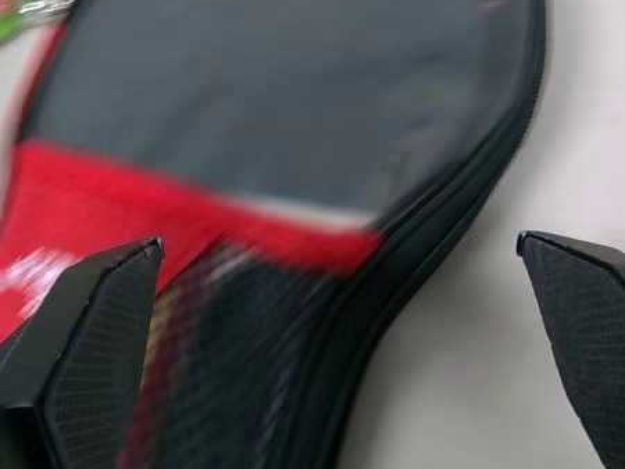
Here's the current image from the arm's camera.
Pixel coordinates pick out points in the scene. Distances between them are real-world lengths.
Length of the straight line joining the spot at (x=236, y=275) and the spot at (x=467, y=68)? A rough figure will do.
My estimate is 10 cm.
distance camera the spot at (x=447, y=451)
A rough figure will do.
It's roughly 13 cm from the lens.
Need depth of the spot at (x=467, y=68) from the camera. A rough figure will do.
The camera is 17 cm from the spot at (x=467, y=68).
